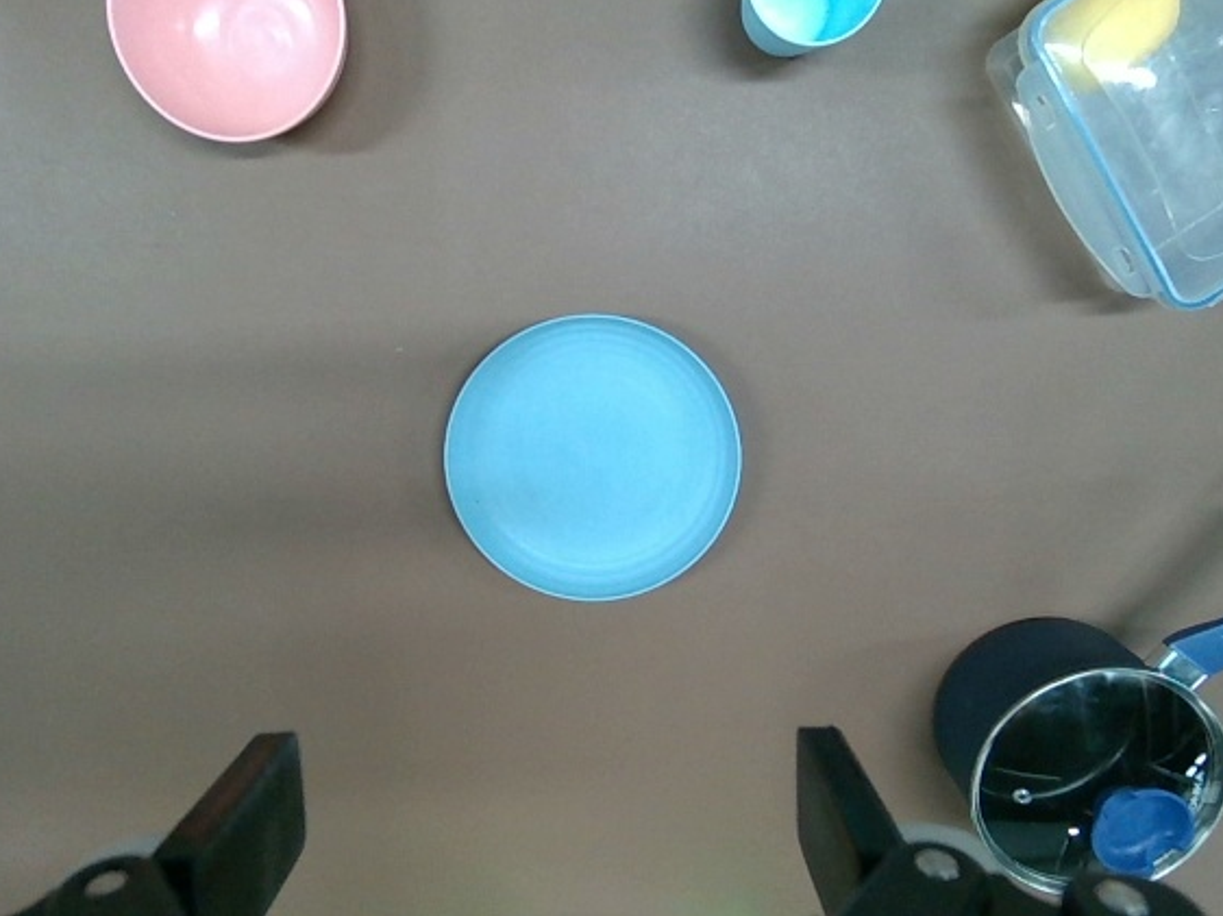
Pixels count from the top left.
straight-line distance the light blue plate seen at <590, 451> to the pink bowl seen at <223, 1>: 37 centimetres
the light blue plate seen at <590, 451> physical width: 20 centimetres
